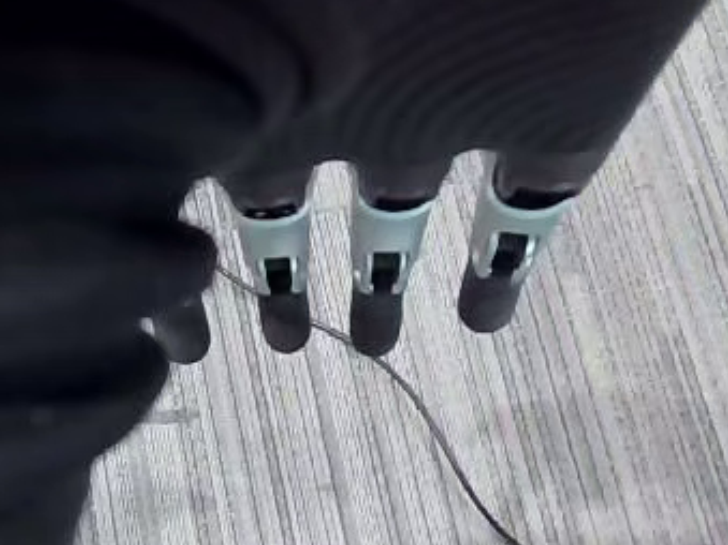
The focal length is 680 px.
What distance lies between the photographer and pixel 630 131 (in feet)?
2.251

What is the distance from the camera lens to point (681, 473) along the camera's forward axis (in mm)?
587

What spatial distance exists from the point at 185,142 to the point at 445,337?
56.0 cm

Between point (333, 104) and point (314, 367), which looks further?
point (314, 367)

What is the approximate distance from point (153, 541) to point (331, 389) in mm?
208

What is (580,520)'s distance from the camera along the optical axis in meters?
0.570

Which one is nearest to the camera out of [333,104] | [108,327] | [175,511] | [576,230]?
[108,327]

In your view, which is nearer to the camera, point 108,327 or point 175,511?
point 108,327

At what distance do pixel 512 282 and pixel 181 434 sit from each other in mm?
468

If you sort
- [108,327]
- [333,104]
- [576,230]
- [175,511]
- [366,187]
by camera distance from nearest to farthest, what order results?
[108,327], [333,104], [366,187], [175,511], [576,230]

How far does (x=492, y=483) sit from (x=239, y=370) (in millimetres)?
242

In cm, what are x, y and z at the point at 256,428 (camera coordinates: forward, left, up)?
(58.4, 9.4, -13.7)

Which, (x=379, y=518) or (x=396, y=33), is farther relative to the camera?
(x=379, y=518)

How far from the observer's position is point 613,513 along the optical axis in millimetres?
574

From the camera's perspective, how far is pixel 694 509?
57.8 centimetres

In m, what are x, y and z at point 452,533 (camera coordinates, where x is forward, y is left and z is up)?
(0.560, -0.076, -0.220)

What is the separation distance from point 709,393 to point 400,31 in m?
0.620

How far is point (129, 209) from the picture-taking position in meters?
0.063

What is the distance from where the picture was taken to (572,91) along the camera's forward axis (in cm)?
9.6

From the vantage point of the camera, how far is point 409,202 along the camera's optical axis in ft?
0.512

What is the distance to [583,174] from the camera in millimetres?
124

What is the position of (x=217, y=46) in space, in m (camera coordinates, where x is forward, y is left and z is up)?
(0.064, 0.013, 0.020)
